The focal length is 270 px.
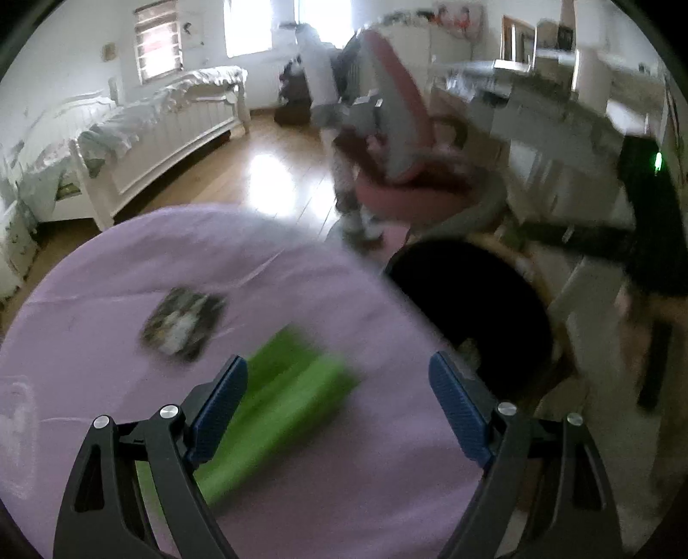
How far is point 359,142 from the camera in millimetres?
587

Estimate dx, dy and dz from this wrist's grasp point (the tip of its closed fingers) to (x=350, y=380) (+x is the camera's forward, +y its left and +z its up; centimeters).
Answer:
(1.4, -0.6, -1.7)

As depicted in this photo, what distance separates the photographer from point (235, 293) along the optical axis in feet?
0.635

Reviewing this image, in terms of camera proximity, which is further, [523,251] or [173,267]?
[523,251]

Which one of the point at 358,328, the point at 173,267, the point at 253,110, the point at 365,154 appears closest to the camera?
the point at 358,328

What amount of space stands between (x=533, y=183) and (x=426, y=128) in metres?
1.080

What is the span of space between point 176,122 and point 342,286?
2090mm

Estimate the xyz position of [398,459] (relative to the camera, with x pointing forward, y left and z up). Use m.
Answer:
(0.116, -0.031, -0.089)

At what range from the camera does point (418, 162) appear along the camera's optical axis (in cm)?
53.7

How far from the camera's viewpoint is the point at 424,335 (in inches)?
6.57

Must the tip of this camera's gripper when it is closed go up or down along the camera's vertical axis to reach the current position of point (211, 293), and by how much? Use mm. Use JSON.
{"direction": "up", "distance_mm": 31}

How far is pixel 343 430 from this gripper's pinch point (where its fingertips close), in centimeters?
4.1

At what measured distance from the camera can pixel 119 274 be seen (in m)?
0.207

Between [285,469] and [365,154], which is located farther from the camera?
[365,154]

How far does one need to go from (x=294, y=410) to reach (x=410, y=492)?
7.7 cm

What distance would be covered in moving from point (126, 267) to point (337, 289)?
22.3cm

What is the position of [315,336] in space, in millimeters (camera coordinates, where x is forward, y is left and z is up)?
(169, 15, -30)

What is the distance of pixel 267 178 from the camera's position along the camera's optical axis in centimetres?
161.7

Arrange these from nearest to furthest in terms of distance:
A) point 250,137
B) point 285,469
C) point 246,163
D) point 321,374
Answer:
1. point 285,469
2. point 321,374
3. point 246,163
4. point 250,137

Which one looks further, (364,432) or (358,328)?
(358,328)

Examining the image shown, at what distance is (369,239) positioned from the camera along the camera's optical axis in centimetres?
95.7

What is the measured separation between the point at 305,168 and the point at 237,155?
0.709m

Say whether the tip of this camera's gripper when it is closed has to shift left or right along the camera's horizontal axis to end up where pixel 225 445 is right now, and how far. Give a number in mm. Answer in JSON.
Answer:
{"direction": "left", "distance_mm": 64}

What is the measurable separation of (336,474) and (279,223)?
8.56 inches

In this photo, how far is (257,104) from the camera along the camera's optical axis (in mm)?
2820

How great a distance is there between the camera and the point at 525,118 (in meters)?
0.320

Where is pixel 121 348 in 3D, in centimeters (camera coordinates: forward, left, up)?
(15.6, 17.5, -4.7)
